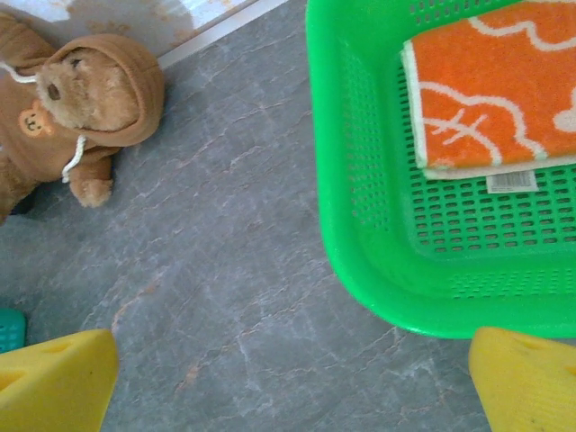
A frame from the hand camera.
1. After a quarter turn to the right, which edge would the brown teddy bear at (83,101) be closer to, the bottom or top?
Top.
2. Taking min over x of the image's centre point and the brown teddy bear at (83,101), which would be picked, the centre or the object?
The object.
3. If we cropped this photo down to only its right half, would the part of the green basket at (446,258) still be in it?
Yes.
